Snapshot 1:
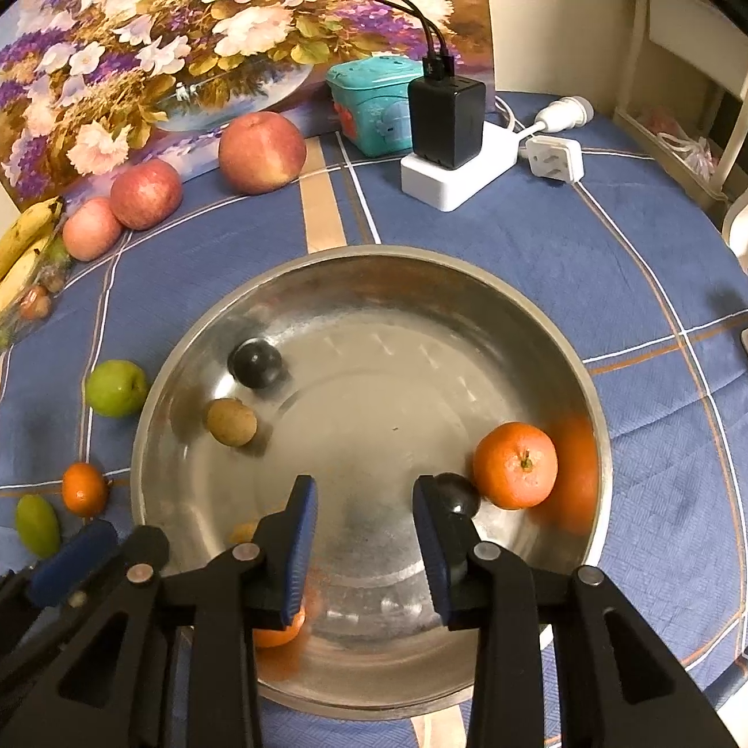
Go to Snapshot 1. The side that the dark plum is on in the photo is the left.
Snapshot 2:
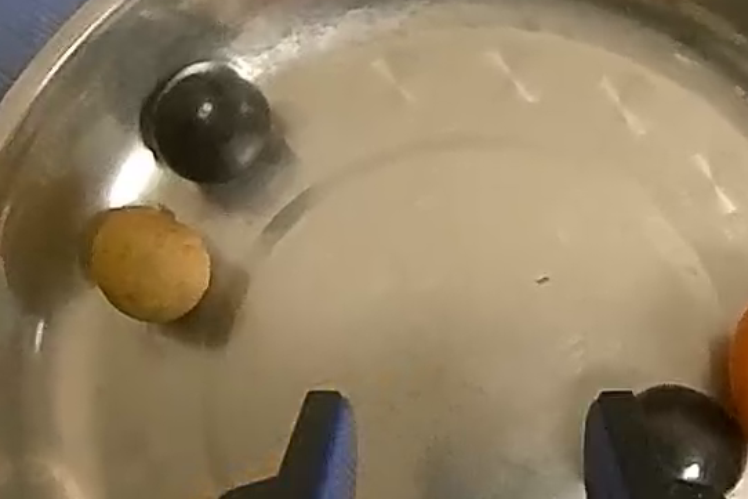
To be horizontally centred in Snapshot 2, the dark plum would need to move right.
